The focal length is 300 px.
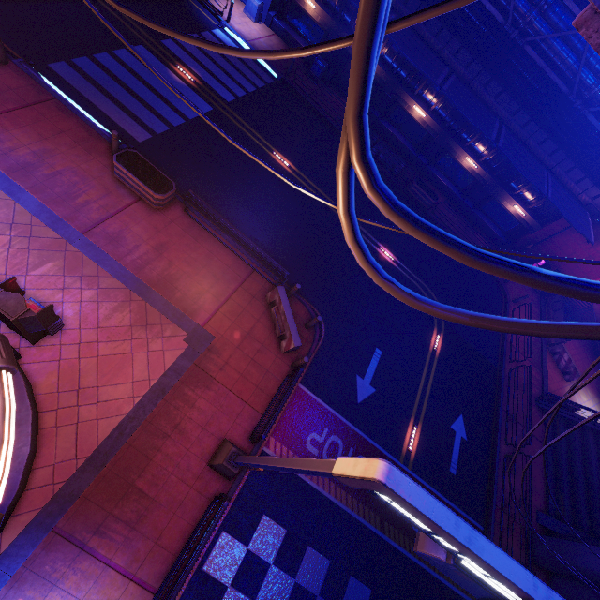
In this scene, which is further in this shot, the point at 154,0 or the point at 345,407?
the point at 154,0

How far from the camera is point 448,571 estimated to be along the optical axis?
4.87 meters

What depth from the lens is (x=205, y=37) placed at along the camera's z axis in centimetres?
1795

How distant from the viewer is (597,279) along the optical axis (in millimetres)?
22547

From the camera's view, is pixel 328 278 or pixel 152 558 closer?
pixel 152 558

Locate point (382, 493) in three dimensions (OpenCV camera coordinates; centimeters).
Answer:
(103, 240, 372)

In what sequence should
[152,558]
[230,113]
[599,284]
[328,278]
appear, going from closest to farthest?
1. [599,284]
2. [152,558]
3. [328,278]
4. [230,113]

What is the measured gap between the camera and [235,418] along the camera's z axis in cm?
993

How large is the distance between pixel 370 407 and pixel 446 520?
9.38 metres

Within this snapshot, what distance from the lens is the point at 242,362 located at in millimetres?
10797

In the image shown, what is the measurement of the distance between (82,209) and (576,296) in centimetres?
1299

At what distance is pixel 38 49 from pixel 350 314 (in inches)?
680

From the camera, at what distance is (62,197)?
1022 cm

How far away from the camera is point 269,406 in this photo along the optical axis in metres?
10.5

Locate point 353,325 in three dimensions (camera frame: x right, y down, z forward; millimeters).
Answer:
(2551, 1220, 14195)

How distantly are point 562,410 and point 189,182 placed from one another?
24.0m

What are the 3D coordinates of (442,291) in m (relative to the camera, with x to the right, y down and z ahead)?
(8.92, -0.56, 18.72)

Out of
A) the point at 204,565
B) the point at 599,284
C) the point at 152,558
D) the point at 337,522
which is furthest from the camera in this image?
the point at 337,522

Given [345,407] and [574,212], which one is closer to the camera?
[345,407]

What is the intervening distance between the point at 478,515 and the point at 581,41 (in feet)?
77.4

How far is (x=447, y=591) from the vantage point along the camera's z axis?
1110 cm

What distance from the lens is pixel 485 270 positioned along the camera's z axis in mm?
3057

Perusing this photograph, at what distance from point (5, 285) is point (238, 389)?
6.78 meters
